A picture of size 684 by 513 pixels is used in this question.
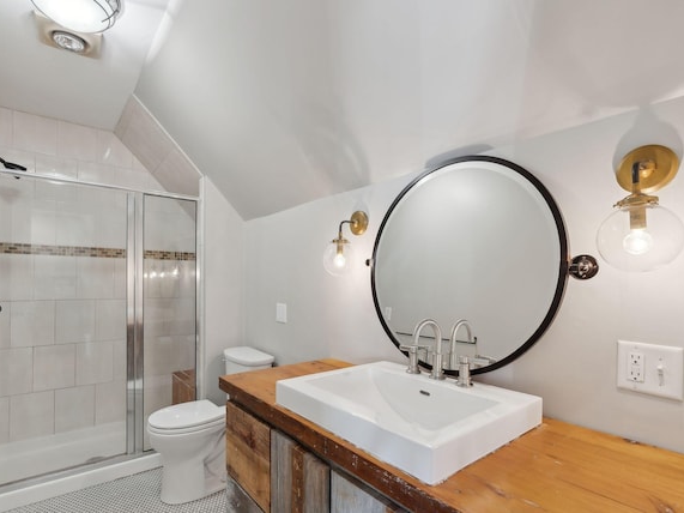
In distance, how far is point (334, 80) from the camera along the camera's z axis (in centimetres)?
139

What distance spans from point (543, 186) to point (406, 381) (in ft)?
2.51

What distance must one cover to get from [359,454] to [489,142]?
1.03 meters

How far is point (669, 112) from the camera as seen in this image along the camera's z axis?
36.1 inches

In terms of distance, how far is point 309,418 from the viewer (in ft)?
3.42

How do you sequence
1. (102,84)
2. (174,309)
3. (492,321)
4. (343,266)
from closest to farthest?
(492,321) < (343,266) < (102,84) < (174,309)

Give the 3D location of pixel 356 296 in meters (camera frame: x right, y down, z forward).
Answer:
(0.07, 0.19, 1.76)

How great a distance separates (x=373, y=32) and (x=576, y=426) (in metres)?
1.30

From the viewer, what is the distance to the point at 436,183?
1424 millimetres

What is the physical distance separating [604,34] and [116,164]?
10.2 ft

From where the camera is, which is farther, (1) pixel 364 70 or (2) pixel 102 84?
(2) pixel 102 84

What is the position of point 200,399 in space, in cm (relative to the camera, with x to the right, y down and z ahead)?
(-96, 97, 250)

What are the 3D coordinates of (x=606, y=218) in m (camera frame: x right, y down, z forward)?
(0.69, -0.10, 0.99)

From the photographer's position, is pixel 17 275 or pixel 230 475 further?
pixel 17 275

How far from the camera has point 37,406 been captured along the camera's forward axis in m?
2.46

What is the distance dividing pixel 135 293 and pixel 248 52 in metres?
1.77

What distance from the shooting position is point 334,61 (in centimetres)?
133

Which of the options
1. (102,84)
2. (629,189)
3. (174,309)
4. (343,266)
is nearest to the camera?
(629,189)

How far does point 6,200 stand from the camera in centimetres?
231

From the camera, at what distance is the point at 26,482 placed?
2002mm

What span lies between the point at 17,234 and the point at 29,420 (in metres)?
1.23

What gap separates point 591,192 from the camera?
1046 mm
